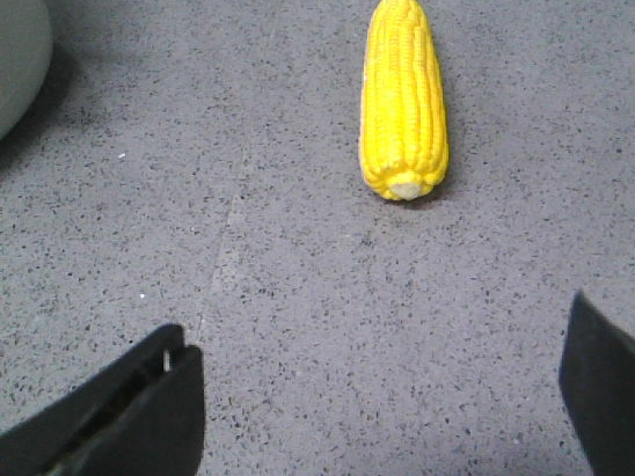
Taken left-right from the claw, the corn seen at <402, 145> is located 15 mm to the right.
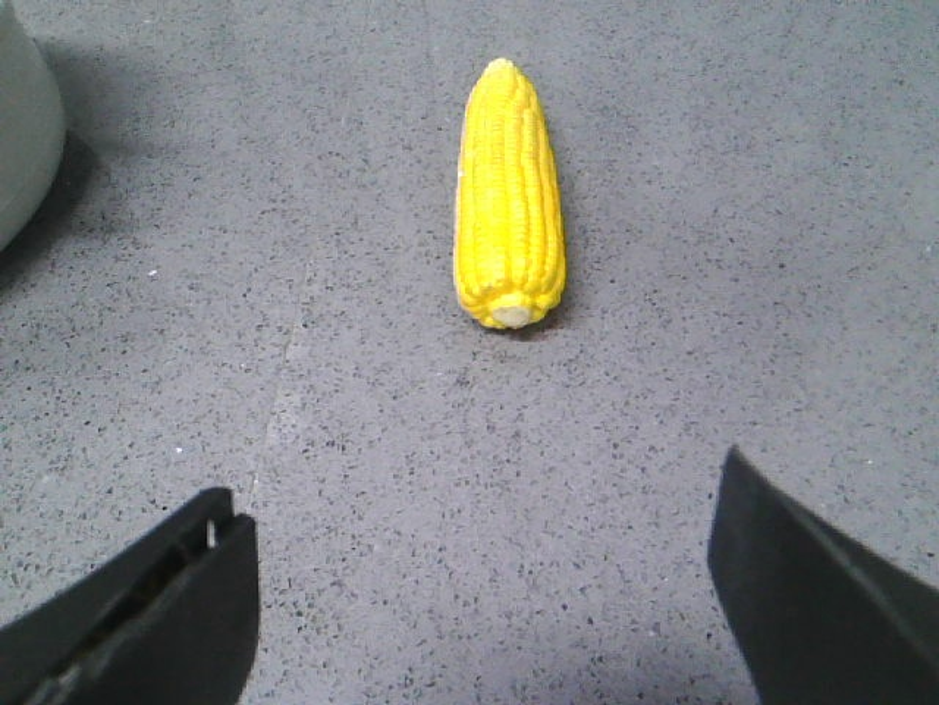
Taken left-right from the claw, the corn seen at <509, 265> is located 15 mm to the right.
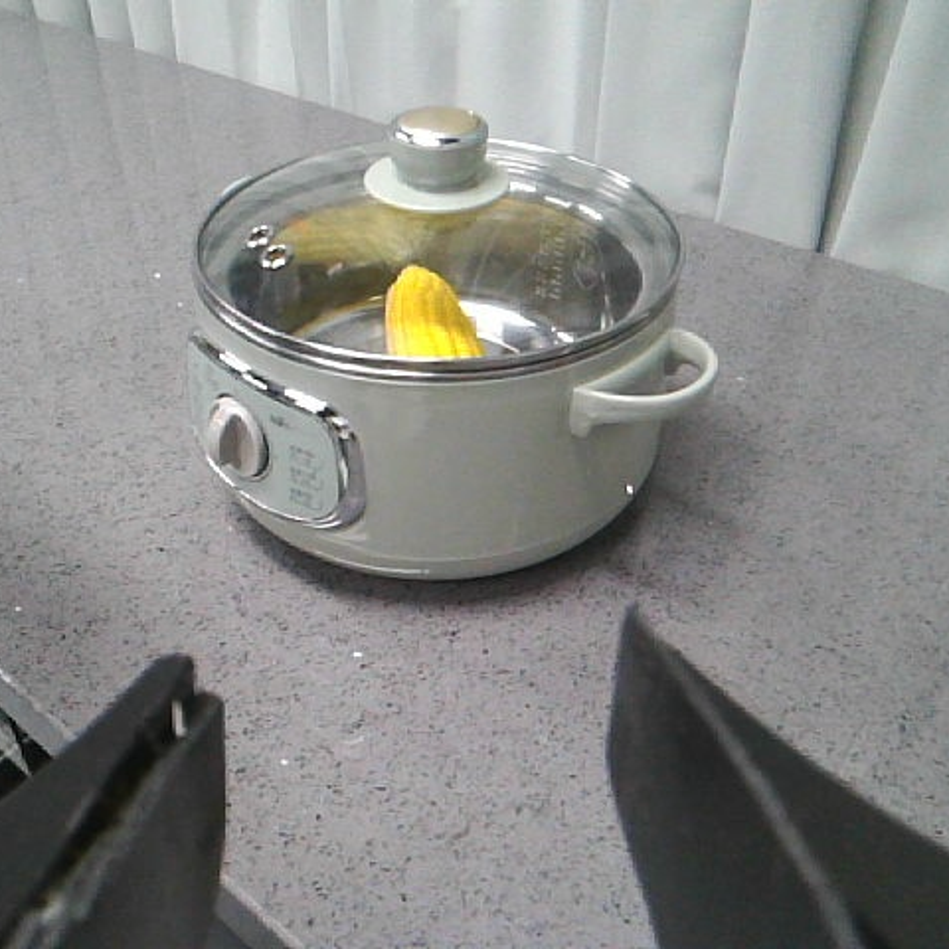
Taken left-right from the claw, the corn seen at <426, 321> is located 12 mm to the right.
